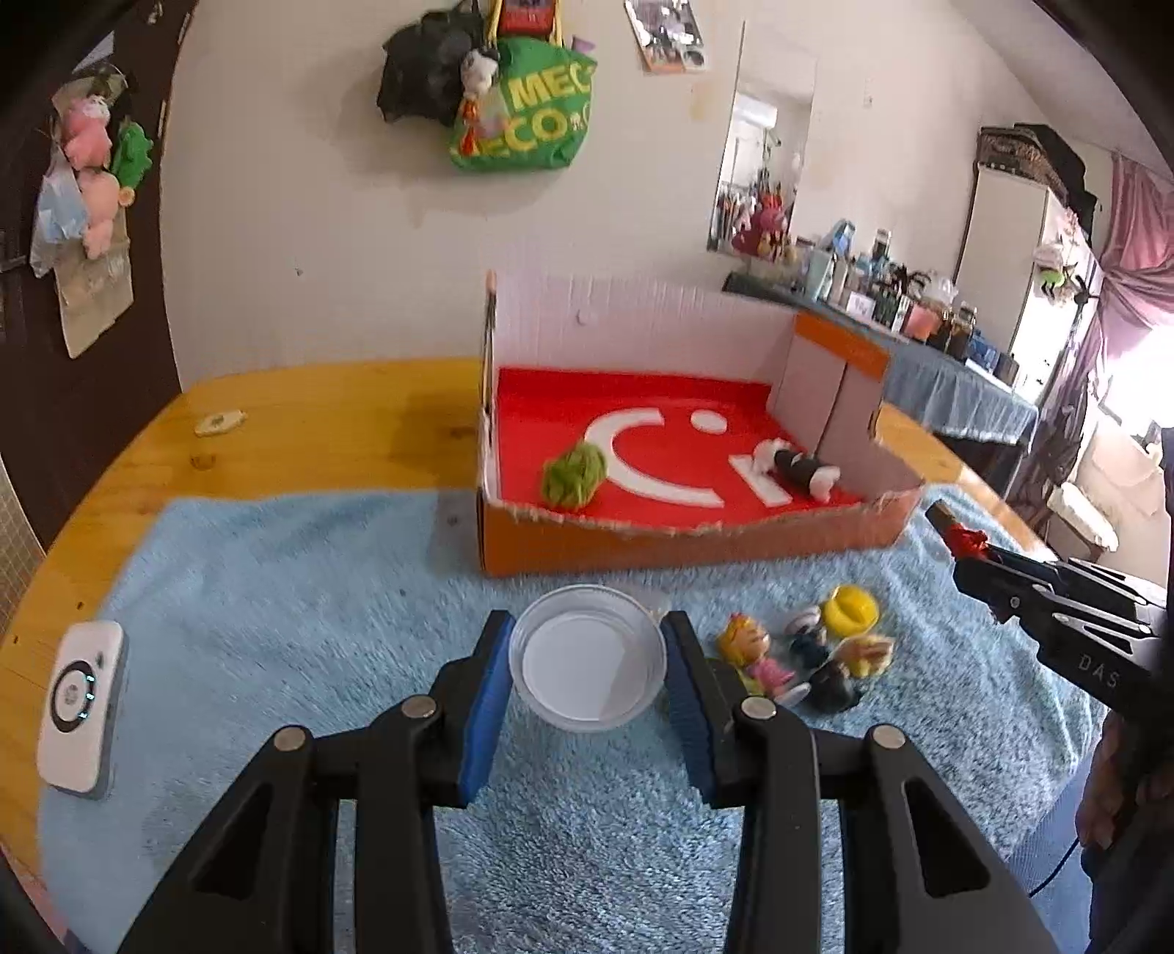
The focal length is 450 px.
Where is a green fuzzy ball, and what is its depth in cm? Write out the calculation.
Location: (572, 478)
Edge pixels: (543, 497), (605, 460)
Size in the image = √((605 - 543)² + (497 - 460)²) = 72 px
Physical size ≈ 4.3 cm
Depth = focal length · physical size / size in the image = 450 · 4.3 / 72 = 26.9 cm
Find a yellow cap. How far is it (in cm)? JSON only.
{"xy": [850, 614], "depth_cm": 20.5}
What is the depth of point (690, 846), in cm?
12.0
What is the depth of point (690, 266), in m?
1.106
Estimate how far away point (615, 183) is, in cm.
96.6
